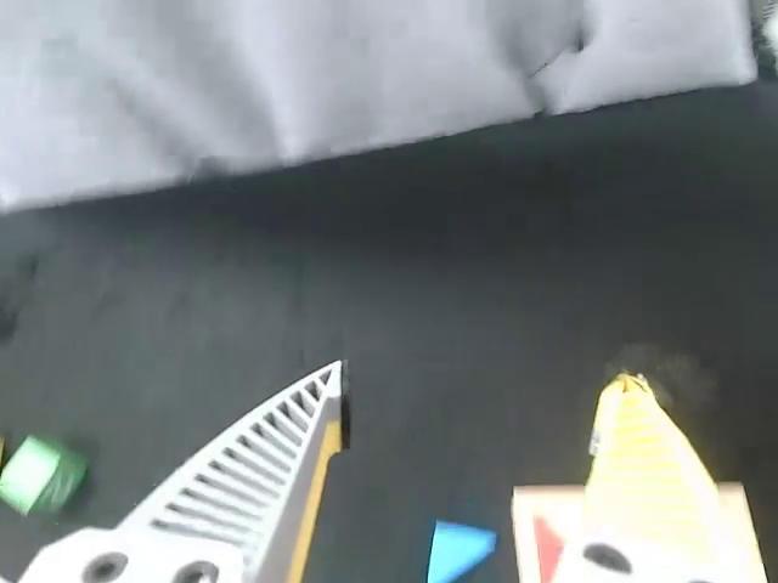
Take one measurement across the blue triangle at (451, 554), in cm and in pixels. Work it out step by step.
True size ~ 3.0 cm
Endpoints: (429, 550), (483, 560)
Size in the image = sqrt((483 - 429)**2 + (560 - 550)**2) = 55 px
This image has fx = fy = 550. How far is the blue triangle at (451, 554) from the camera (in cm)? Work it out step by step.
Distance from the camera = focal length * true size / size in the image = 550 * 3.0 / 55 = 30.0 cm
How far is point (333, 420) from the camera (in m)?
0.12
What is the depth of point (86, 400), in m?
0.40
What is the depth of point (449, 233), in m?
0.39
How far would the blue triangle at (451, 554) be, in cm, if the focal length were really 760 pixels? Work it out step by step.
Distance from the camera = focal length * true size / size in the image = 760 * 3.0 / 55 = 41.5 cm
